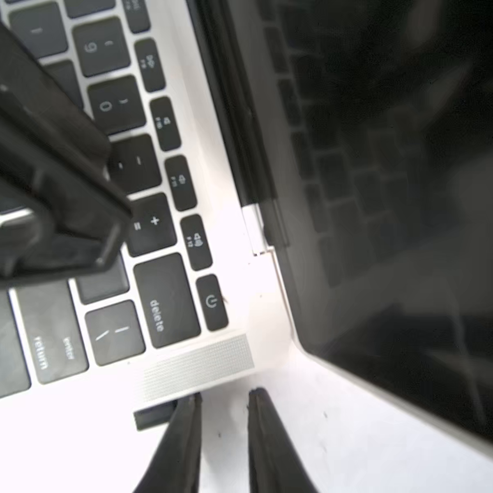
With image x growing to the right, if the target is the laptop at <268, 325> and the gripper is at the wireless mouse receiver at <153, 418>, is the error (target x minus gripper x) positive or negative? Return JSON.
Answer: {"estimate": "positive"}
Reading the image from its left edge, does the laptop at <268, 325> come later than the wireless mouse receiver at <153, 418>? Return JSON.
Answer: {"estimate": "yes"}
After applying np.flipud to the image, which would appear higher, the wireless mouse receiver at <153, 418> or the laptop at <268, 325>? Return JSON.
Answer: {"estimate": "the wireless mouse receiver"}
